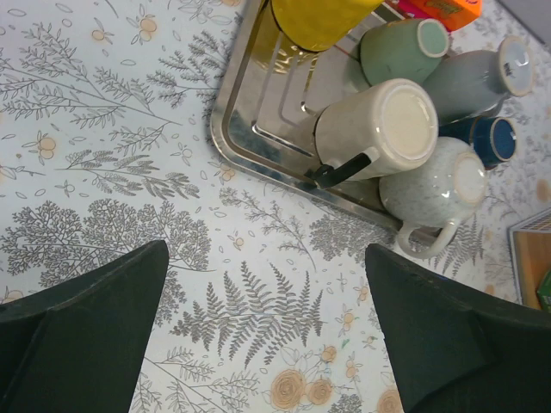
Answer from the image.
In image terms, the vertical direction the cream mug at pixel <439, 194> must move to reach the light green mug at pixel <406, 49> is up.
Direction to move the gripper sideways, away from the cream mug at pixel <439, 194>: left.
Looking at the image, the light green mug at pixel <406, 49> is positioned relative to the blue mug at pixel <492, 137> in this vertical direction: up.
